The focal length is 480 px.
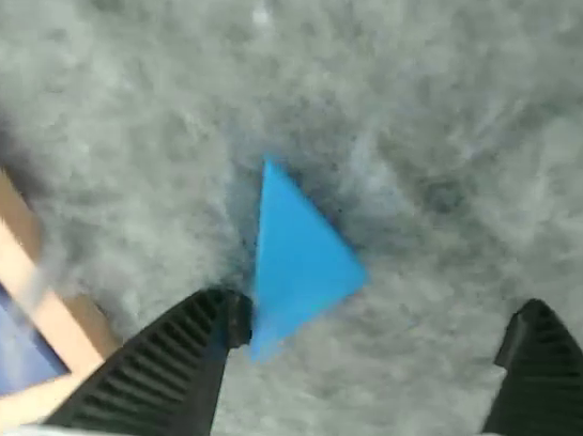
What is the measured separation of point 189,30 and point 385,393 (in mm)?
100

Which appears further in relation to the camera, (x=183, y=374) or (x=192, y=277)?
(x=192, y=277)

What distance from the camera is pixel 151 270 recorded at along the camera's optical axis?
114 mm

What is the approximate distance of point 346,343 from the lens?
0.399 ft

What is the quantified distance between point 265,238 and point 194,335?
0.083 ft

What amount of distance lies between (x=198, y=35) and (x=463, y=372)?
0.102m

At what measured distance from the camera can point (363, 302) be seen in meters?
0.116

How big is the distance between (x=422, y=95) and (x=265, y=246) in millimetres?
45

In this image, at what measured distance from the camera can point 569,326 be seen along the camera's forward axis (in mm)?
118

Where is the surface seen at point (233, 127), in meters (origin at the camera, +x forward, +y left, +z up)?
(0.099, 0.012, 0.019)

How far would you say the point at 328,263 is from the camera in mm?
107

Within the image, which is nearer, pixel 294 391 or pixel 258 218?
pixel 258 218

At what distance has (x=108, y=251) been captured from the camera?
0.112 meters

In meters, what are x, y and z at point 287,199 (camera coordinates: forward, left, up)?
(0.101, 0.001, 0.004)

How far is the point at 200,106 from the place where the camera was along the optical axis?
98 millimetres

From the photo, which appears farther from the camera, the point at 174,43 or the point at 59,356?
the point at 59,356

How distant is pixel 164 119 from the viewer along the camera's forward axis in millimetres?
99

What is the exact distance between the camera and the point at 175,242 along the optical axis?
0.362 feet

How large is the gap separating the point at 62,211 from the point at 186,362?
0.148 ft

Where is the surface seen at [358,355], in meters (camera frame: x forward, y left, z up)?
(0.123, -0.017, -0.035)

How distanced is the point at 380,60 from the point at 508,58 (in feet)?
0.080
